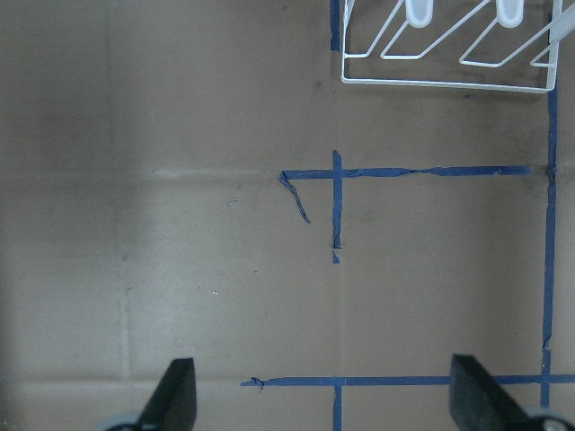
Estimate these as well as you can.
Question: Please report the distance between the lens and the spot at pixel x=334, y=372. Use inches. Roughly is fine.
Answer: 19 inches

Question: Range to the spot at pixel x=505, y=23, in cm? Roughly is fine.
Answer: 29 centimetres

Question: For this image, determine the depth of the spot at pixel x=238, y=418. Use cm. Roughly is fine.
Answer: 49 centimetres

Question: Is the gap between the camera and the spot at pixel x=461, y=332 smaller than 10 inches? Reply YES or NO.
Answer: NO

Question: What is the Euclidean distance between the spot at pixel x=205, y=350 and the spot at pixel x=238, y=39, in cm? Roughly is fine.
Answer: 35 centimetres

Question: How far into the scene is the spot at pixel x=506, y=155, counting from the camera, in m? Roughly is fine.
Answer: 0.46 metres

